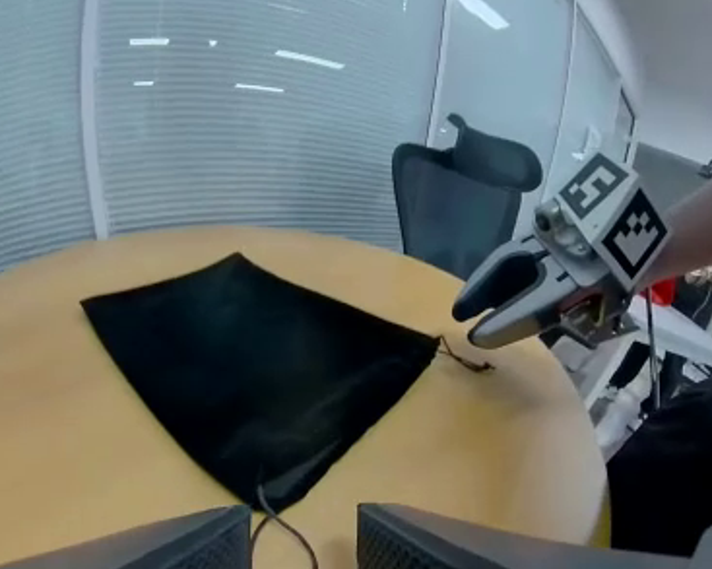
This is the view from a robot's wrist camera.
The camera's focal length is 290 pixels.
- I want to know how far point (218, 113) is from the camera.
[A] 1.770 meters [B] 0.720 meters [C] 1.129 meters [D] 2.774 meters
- B
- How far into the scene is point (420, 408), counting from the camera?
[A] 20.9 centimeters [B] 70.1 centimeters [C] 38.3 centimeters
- A
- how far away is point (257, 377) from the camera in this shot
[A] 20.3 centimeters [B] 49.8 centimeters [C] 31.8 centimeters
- A
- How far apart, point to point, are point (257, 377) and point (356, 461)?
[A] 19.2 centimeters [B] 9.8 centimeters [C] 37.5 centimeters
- B
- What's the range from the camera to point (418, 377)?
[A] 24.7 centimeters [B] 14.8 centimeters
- A
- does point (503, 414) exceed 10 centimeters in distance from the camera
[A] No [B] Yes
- B
